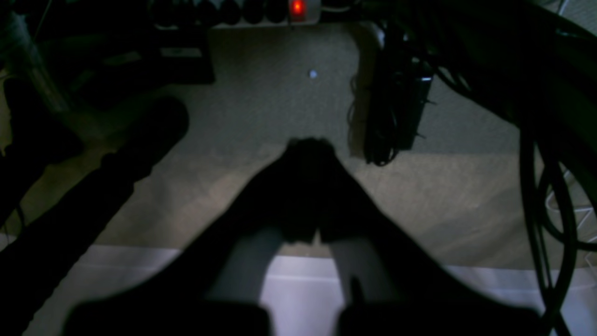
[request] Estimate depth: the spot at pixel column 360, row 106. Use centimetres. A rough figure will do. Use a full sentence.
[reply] The distance from the camera to the spot at pixel column 360, row 106 is 54 centimetres.
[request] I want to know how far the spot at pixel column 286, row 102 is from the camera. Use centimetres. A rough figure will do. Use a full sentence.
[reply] The spot at pixel column 286, row 102 has a depth from the camera of 55 centimetres.
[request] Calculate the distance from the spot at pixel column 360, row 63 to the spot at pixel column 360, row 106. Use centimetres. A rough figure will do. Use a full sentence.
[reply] The vector from the spot at pixel column 360, row 63 to the spot at pixel column 360, row 106 has a length of 9 centimetres.
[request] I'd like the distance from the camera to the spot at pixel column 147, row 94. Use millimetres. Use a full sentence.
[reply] The spot at pixel column 147, row 94 has a depth from the camera of 568 millimetres.
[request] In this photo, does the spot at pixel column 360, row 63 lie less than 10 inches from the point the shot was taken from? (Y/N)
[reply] N.
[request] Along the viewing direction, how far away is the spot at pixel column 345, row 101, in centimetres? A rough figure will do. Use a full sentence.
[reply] The camera is separated from the spot at pixel column 345, row 101 by 54 centimetres.
